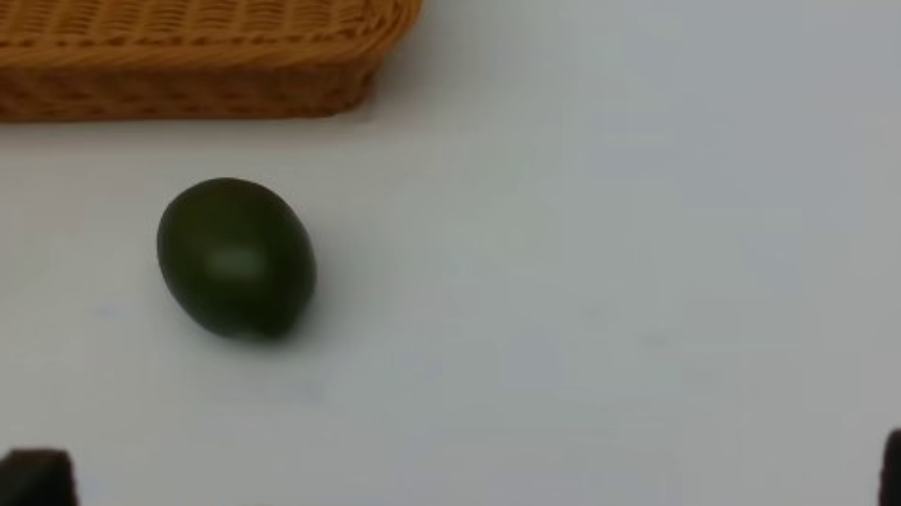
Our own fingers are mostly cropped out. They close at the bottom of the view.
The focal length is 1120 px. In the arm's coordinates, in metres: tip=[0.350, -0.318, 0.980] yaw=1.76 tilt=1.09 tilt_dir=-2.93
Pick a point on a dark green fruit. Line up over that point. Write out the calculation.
Dark green fruit: pixel (232, 256)
Where the gripper would land: below the picture
Gap right in the picture ≈ -0.092 m
Gap up in the picture ≈ 0.209 m
Picture right, in the arm's axes = (cos(yaw), sin(yaw)) = (cos(1.76), sin(1.76)) = (-0.188, 0.982)
Picture up, in the arm's axes = (-sin(yaw), cos(yaw)) = (-0.982, -0.188)
Move = gap right * picture right + gap up * picture up = -0.092 * (-0.188, 0.982) + 0.209 * (-0.982, -0.188) = (-0.188, -0.130) m
Target = tip + move = (0.350, -0.318) + (-0.188, -0.130) = (0.162, -0.448) m
Distance to move = sqrt((-0.188)^2 + (-0.130)^2) = 0.229 m
Already lined up (within 0.02 m)? 0.229 >= 0.02, so no
